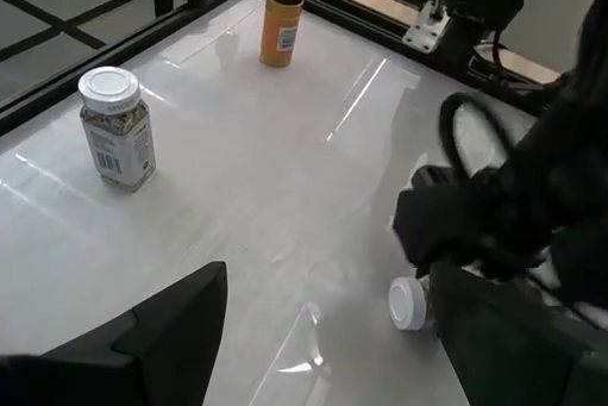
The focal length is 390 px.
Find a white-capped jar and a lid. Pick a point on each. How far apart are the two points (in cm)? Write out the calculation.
White-capped jar: at (117, 110), depth ≈ 30.2 cm
Lid: at (108, 85), depth ≈ 30.4 cm
Offset across the image ≈ 2.2 cm
Depth offset = 30.4 − 30.2 = 0.2 cm
Straight-line distance = √(offset across the image² + depth offset²) = √(2.2² + 0.2²) = 2.2 cm
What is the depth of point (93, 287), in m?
0.316
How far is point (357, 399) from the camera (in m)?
0.304
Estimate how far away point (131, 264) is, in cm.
33.4
